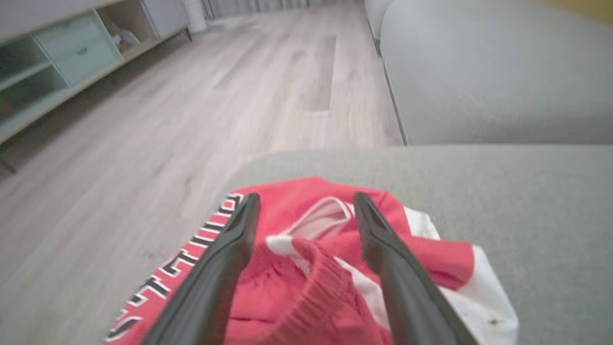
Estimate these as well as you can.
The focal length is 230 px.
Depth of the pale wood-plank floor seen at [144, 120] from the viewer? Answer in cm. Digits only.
129.3

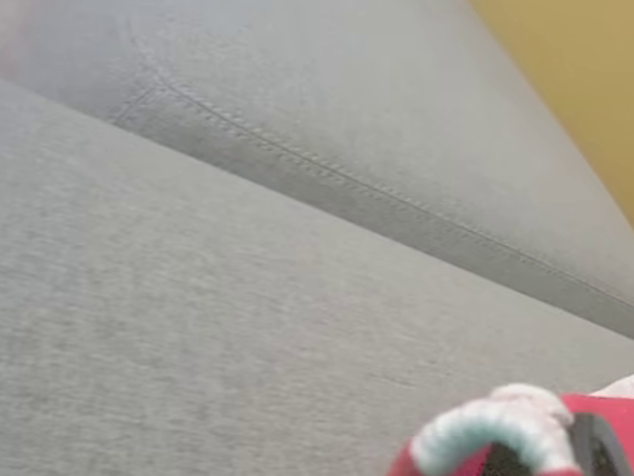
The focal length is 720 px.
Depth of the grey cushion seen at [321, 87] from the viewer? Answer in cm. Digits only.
56.0

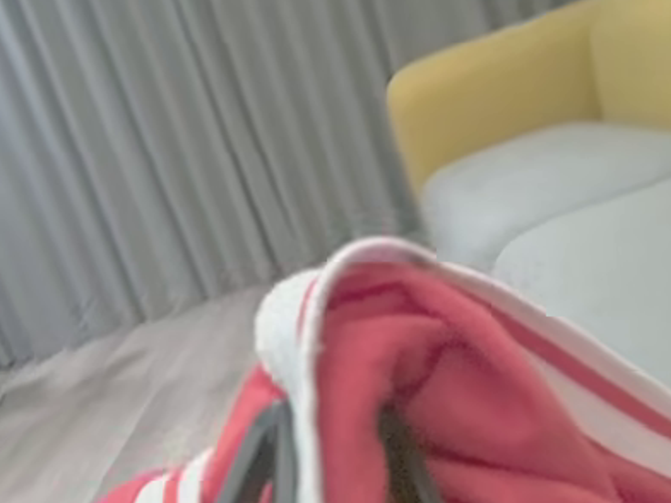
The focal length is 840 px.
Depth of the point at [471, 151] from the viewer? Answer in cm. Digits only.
281.4

